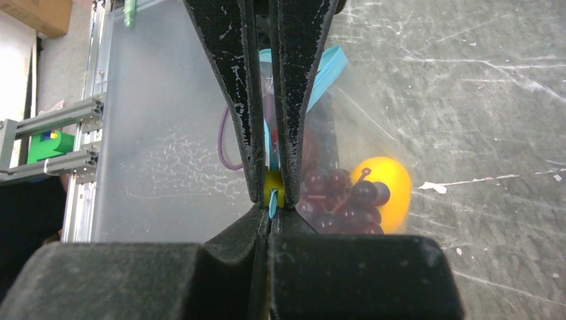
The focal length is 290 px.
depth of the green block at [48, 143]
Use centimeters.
Somewhere near 67.8 centimeters.
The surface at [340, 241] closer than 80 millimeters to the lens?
yes
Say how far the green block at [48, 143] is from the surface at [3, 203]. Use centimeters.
Approximately 22.2 centimeters.
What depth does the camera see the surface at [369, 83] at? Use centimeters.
It's 44.8 centimeters away.
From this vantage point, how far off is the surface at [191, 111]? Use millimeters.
I'd say 554 millimeters.
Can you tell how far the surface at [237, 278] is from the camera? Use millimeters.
Its depth is about 47 millimeters.
